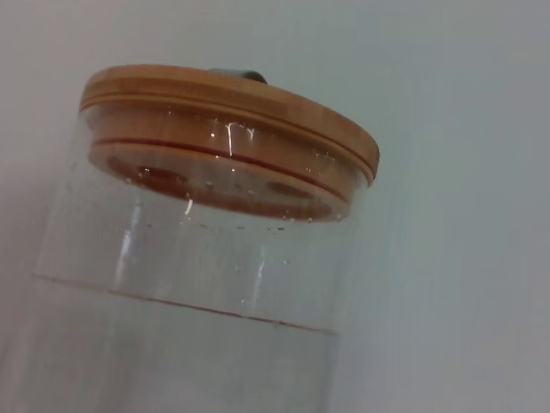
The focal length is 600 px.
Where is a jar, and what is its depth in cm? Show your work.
Location: (198, 245)
Edges: (47, 224), (339, 288)
Span in pixels = √((339 - 47)² + (288 - 224)²) = 299 px
Actual span ≈ 18.3 cm
Depth = focal length × actual span / span in pixels = 600 × 18.3 / 299 = 36.7 cm
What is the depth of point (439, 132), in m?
0.427
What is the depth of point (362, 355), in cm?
39.6
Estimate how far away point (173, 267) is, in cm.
33.5
